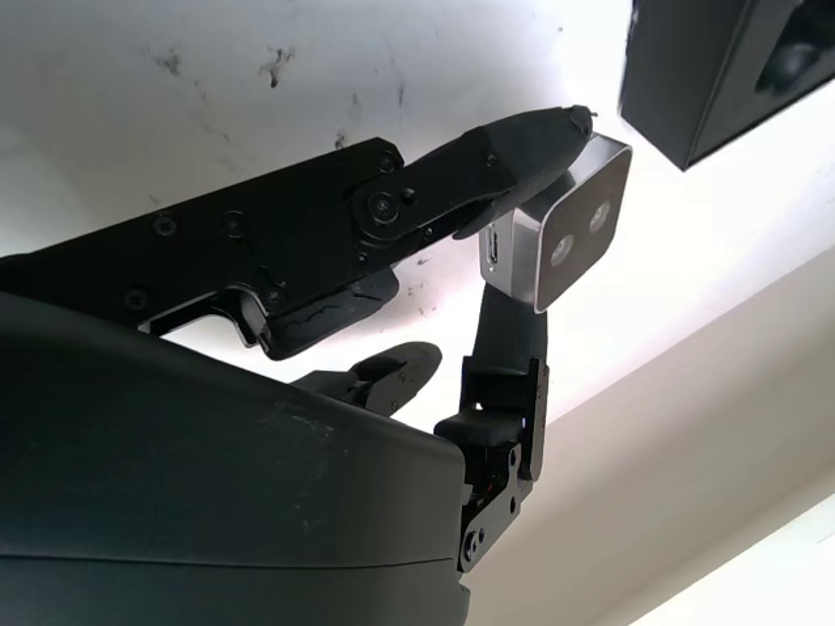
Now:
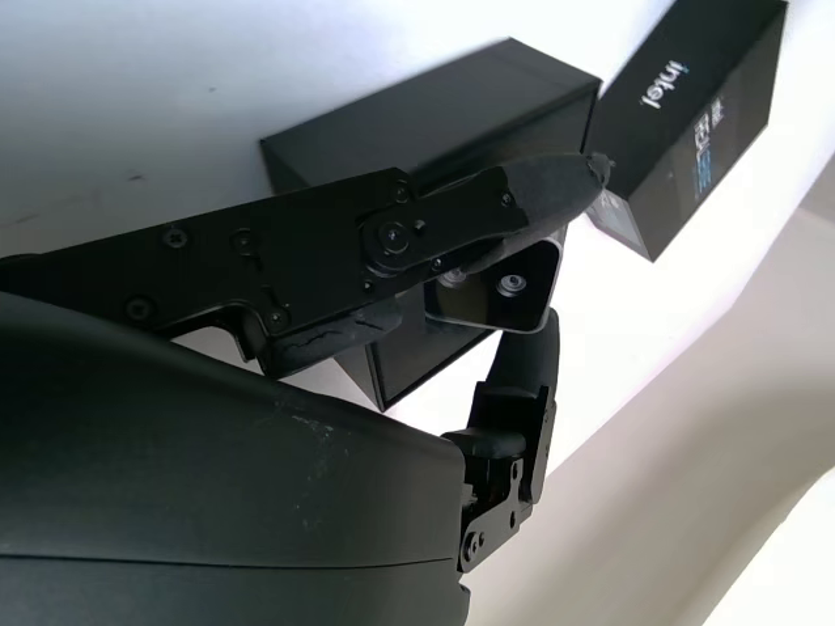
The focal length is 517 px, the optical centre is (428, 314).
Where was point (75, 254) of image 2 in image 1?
on the gripper
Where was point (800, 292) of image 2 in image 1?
out of view
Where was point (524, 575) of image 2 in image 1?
[663, 410]
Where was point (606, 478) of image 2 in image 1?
[768, 332]
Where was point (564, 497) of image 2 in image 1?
[720, 343]
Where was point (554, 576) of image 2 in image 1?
[691, 417]
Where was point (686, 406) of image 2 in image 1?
out of view
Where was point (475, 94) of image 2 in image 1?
out of view
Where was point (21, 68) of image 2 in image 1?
out of view
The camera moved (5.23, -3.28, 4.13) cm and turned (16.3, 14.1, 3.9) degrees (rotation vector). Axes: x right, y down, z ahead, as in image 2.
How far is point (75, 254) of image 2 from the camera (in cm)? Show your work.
Match in image 1: it moves with the camera, so can't triangulate
Estimated depth ≈ 6.8 cm
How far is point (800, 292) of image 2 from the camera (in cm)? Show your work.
Match in image 1: out of view, so can't triangulate
Estimated depth ≈ 107.5 cm
